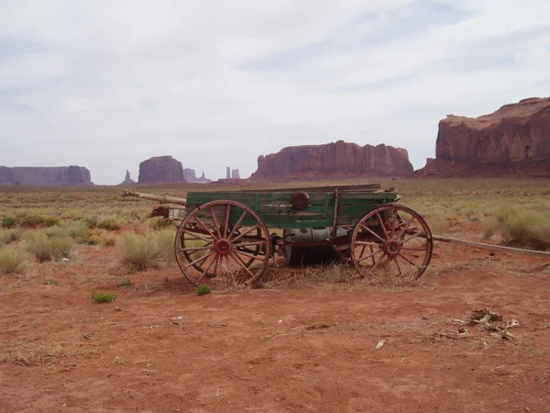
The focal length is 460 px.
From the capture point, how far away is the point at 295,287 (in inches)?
254

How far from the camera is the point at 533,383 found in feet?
10.6

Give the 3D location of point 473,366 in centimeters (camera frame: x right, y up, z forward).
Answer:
(153, -123, 354)

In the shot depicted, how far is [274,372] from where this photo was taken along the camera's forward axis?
354 cm

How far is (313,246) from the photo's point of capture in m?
7.21

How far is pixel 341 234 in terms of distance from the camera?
7148 millimetres

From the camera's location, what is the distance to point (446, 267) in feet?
24.1

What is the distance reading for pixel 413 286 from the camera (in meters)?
6.25

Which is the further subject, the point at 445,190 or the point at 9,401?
the point at 445,190

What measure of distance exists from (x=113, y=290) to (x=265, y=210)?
8.13ft

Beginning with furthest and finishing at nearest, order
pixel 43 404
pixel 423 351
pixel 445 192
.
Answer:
pixel 445 192 → pixel 423 351 → pixel 43 404

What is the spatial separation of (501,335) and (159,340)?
3130 millimetres

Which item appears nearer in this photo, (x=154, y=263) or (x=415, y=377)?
(x=415, y=377)

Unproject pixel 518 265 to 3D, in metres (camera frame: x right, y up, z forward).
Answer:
(4.01, -0.97, 7.58)

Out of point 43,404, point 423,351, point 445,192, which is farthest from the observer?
point 445,192

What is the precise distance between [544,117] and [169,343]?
81271 mm

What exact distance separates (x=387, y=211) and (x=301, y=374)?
397 centimetres

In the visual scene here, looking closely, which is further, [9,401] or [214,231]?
[214,231]

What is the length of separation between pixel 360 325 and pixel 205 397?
199 centimetres

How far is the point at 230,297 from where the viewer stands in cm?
591

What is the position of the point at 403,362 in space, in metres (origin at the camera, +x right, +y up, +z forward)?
(1.02, -1.24, 3.65)

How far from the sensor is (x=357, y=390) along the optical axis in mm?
3195

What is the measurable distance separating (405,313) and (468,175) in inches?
3081
